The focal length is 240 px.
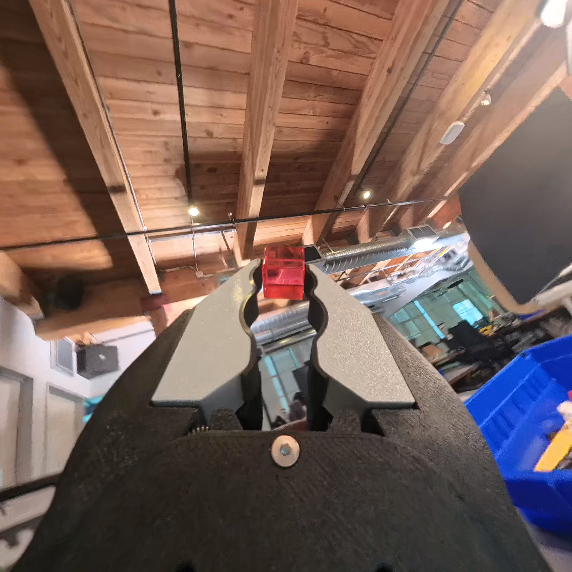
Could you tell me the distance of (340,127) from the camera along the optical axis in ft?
9.03

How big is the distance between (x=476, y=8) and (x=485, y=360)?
415.9cm

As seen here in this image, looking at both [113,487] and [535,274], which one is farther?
[535,274]

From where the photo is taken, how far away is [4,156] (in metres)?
1.79

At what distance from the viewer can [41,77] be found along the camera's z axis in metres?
1.55

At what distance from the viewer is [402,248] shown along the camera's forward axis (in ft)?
14.28

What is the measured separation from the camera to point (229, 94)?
2053 millimetres

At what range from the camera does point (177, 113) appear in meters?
2.02

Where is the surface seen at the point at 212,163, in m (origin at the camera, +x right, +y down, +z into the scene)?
(-0.767, -1.273, 2.497)

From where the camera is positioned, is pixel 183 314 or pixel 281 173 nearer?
pixel 183 314

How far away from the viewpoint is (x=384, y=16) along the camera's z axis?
2.05 m

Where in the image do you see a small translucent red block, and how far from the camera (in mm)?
(282, 272), 135 mm

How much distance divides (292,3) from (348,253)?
109.58 inches

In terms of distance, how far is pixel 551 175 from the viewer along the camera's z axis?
502 millimetres

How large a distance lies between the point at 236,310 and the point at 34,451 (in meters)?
3.51

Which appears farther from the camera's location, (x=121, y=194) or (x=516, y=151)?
(x=121, y=194)

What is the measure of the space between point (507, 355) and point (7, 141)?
584.3 cm

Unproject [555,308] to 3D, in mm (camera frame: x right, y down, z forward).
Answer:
(3756, 318, 3345)
